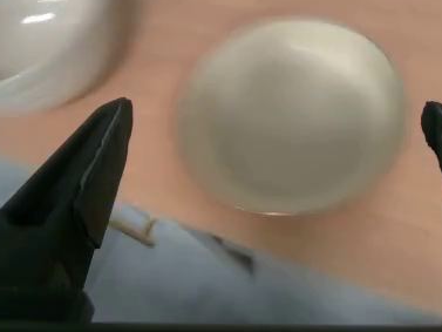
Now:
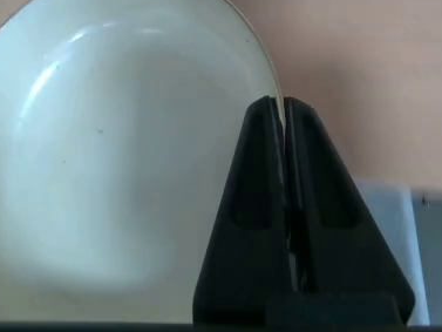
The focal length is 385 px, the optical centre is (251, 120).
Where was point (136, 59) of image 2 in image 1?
[265, 153]
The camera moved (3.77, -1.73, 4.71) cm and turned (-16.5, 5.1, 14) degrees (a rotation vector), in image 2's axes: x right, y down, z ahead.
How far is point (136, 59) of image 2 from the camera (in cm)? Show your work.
In image 1: (265, 153)
Lens distortion: small
Corrected for the turn = (265, 153) rotated by (16.5, -5.1, -14) degrees = (225, 42)
Shift in x = 225 - 136 = 89 px
Pixels from centre = 225 - 251 = -26 px
Depth = (focal length * move right - pixels from centre * move ahead) / shift = (385 * 3.77 - (-26) * 4.71) / 89 = (1451.45 - (-122.46)) / 89 = 1573.91 / 89 = 17.7 cm
